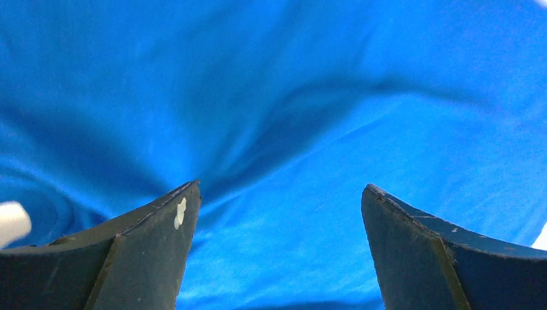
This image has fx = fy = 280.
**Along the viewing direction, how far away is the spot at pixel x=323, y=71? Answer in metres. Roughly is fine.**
0.19m

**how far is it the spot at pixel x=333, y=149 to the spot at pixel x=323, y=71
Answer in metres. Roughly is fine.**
0.06m

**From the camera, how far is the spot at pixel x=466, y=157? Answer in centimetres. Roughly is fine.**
28cm

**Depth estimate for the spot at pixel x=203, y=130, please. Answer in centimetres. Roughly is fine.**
18cm

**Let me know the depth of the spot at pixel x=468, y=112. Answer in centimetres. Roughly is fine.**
26cm

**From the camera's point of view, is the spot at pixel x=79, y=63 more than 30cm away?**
no

